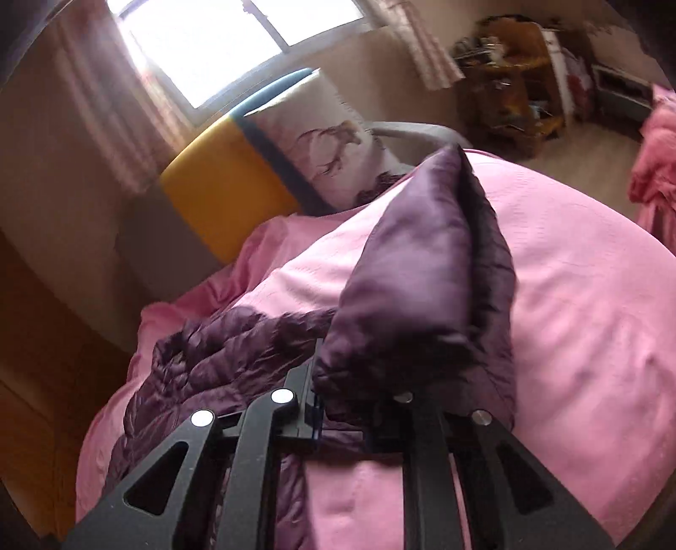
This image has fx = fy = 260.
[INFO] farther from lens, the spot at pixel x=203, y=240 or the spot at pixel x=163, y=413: The spot at pixel x=203, y=240.
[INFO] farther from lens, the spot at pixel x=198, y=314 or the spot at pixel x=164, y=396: The spot at pixel x=198, y=314.
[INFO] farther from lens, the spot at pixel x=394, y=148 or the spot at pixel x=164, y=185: The spot at pixel x=394, y=148.
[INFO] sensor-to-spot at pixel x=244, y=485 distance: 4.0 cm.
